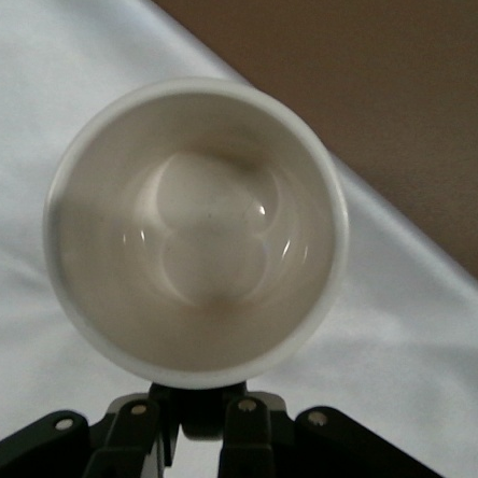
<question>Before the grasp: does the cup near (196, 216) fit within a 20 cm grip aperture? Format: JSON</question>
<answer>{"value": true}</answer>
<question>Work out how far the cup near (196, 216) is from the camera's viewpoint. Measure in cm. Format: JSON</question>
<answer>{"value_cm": 18.5}</answer>
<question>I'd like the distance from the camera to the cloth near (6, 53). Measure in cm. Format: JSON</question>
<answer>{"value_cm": 26.8}</answer>
